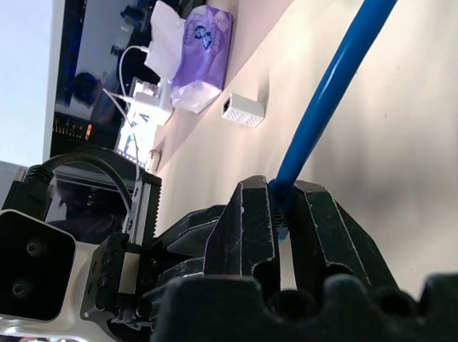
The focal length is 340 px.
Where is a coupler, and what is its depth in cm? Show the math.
Pixel: (242, 110)
Edges: (239, 123), (248, 98)
Size in the image = √((248 - 239)² + (123 - 98)²) = 27 px
True size ≈ 2.4 cm
Distance from the camera = focal length × true size / size in the image = 340 × 2.4 / 27 = 30.2 cm
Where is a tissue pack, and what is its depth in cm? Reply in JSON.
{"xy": [195, 38], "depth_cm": 45.2}
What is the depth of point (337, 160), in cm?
20.0
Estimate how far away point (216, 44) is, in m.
0.429
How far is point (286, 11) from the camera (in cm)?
31.0
